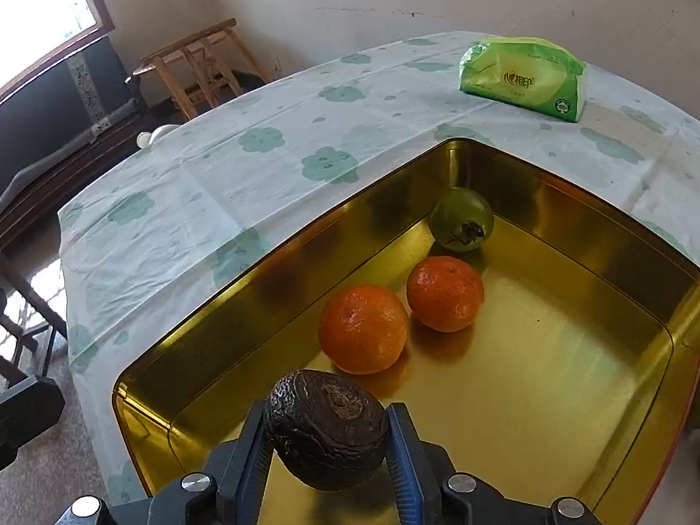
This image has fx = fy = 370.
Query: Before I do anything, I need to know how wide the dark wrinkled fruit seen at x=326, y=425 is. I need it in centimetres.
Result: approximately 3.6 centimetres
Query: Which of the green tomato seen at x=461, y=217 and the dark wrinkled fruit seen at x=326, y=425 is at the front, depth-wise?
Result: the dark wrinkled fruit
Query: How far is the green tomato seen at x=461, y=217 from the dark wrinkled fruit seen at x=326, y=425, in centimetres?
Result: approximately 13.6 centimetres
